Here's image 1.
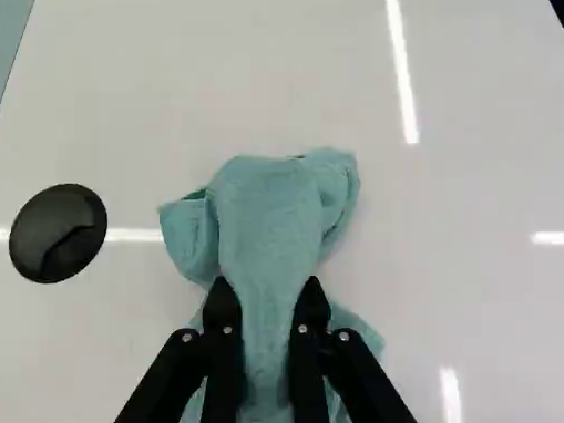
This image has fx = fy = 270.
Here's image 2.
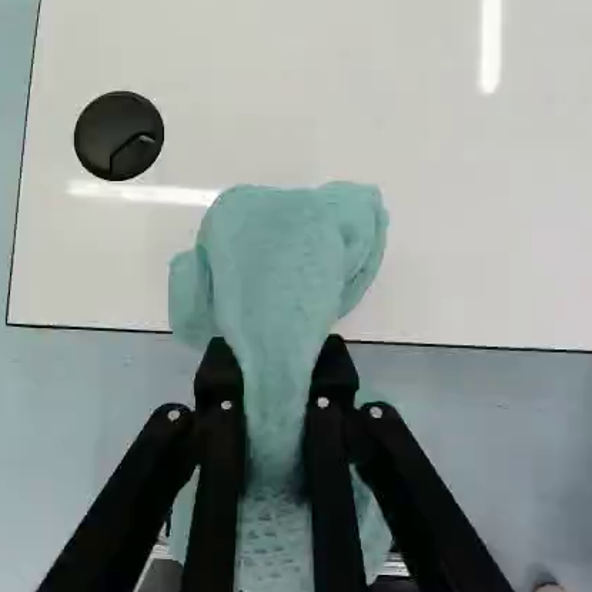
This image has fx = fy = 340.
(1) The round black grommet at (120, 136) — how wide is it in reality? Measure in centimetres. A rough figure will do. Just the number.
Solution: 9
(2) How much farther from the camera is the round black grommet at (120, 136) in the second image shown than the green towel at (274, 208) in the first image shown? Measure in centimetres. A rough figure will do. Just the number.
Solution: 20
